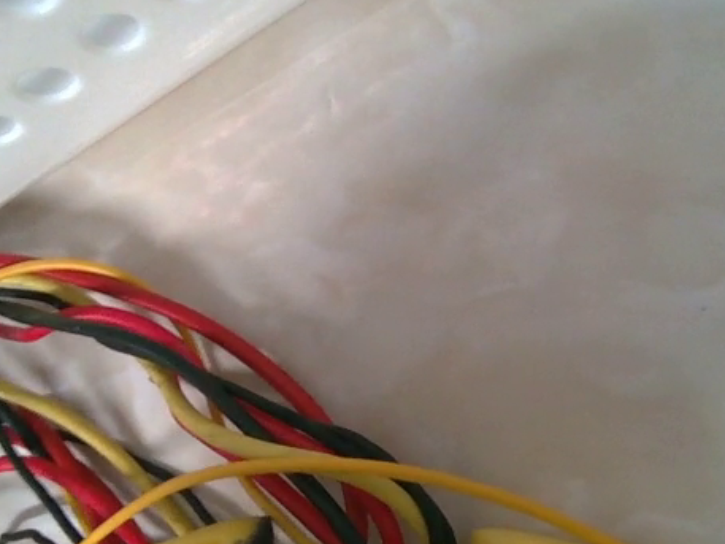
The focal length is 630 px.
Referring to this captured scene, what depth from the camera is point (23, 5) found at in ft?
0.263

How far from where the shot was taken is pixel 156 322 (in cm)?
10.6

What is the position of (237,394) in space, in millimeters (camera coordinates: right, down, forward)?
(-20, 20, 99)

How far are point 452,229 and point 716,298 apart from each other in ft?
0.118

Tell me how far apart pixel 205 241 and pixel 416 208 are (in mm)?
40

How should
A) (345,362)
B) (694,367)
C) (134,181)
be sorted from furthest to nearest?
1. (134,181)
2. (345,362)
3. (694,367)

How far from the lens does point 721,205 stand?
0.078m

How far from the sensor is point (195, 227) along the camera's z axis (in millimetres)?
113

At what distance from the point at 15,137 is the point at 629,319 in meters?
0.103

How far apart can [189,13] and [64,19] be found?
18 mm

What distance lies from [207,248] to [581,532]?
0.076 m

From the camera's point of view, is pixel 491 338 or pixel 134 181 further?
pixel 134 181

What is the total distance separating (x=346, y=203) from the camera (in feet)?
0.330

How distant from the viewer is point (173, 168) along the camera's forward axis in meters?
0.116

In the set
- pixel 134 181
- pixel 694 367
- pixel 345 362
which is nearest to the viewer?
pixel 694 367

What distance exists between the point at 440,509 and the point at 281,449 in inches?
1.00

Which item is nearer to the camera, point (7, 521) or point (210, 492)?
point (210, 492)

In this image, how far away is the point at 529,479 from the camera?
0.086m

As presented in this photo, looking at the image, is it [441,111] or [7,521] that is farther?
[7,521]

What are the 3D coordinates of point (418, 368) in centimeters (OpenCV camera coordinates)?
(0.8, 1.5, 9.4)

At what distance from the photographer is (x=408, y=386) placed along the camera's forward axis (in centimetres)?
9.4

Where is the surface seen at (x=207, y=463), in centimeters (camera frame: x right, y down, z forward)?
(-2.8, 3.4, 11.0)

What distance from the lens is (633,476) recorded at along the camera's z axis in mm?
80
